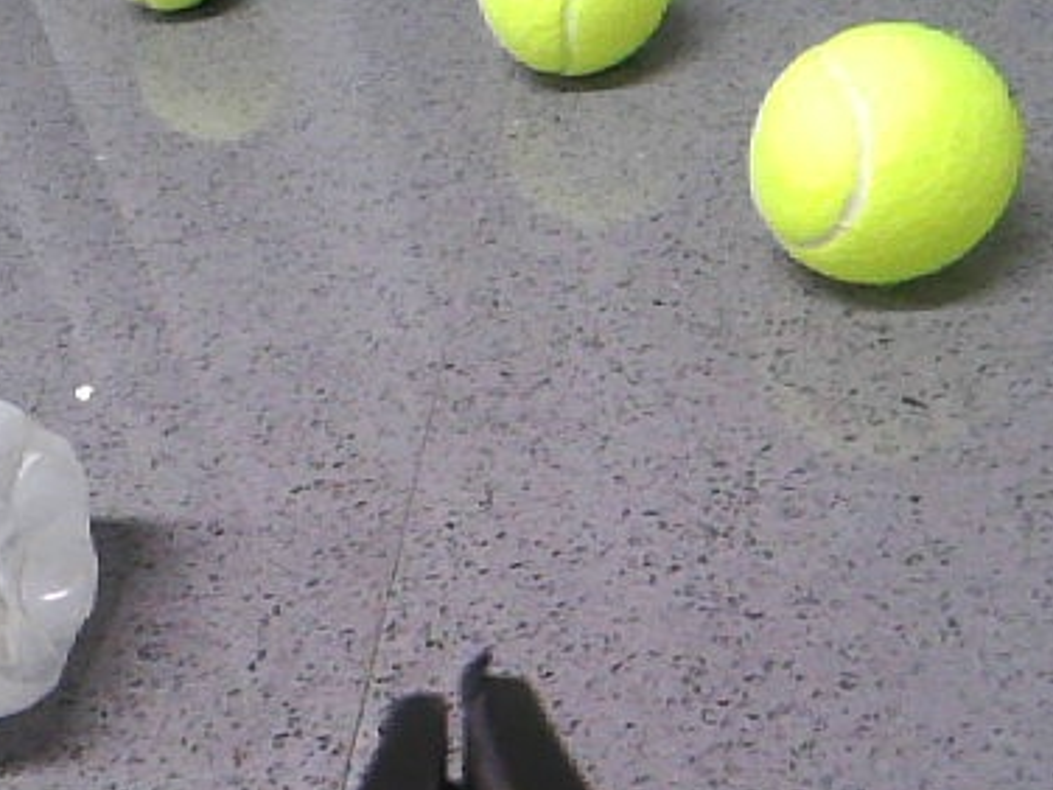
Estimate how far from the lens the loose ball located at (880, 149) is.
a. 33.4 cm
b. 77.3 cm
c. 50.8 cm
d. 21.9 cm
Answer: a
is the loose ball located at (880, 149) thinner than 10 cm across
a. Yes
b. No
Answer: a
